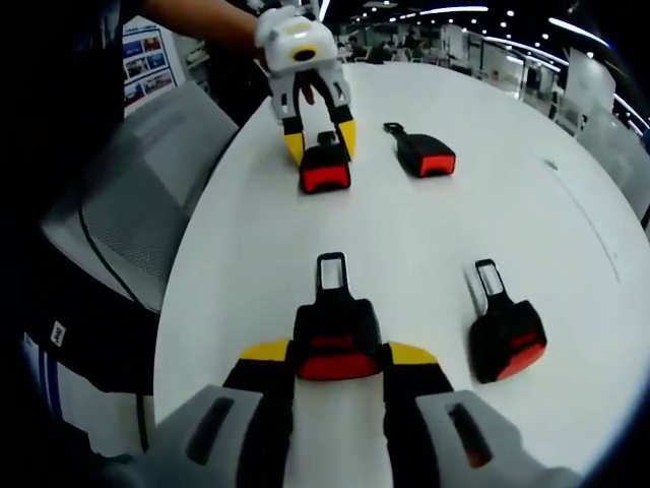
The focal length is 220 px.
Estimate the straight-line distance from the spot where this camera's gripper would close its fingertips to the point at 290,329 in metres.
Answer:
0.036

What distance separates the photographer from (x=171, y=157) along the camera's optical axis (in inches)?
10.91

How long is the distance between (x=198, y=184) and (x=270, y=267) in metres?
0.271

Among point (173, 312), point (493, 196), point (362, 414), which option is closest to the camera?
point (362, 414)

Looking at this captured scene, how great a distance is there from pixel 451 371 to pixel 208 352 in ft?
0.577

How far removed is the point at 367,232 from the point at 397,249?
30 mm

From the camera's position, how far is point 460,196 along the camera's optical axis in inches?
7.51

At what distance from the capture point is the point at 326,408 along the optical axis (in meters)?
0.107

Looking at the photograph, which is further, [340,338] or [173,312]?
[173,312]

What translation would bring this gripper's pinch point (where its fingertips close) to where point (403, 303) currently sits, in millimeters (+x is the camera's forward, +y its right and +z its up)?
(15, 46, 25)

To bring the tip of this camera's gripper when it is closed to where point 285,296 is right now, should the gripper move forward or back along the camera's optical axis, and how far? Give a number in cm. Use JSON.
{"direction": "forward", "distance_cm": 3.1}

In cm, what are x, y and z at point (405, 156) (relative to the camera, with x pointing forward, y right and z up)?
(22.1, 8.5, 10.9)

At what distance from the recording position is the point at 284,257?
0.177 meters

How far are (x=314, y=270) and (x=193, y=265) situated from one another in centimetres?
13.1

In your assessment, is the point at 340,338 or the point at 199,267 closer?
the point at 340,338

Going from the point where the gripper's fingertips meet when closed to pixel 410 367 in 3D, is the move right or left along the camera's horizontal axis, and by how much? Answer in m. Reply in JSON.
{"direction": "right", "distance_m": 0.030}

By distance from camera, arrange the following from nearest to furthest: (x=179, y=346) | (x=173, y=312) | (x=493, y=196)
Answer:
(x=179, y=346) < (x=173, y=312) < (x=493, y=196)

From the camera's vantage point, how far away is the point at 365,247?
0.171 metres

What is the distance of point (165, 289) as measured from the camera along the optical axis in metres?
0.191

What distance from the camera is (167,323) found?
15.3cm

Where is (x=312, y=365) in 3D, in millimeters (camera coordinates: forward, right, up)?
(103, -11, -62)

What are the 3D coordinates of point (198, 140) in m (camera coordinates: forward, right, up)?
(0.328, -0.267, 0.219)

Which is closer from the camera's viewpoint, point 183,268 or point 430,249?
point 430,249

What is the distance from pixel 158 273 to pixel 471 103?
2.537 ft

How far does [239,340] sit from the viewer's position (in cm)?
14.0

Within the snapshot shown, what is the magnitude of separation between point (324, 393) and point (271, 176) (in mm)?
241

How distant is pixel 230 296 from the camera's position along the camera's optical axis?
162mm
